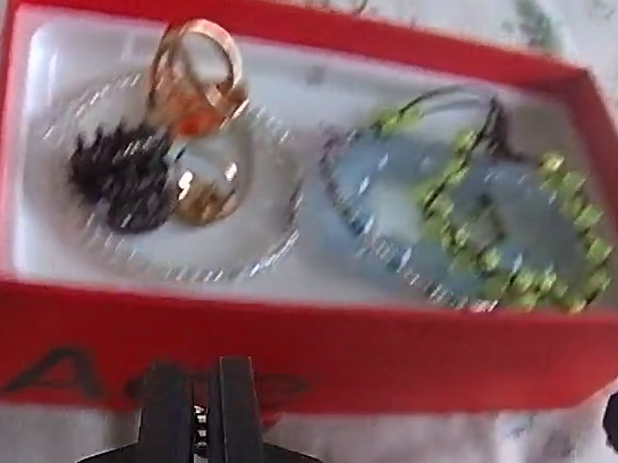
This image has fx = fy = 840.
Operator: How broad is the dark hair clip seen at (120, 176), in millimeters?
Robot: 23 mm
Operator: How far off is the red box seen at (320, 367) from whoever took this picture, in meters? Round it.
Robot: Roughly 0.18 m from the viewpoint.
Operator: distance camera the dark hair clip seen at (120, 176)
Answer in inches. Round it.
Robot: It's roughly 7 in from the lens.
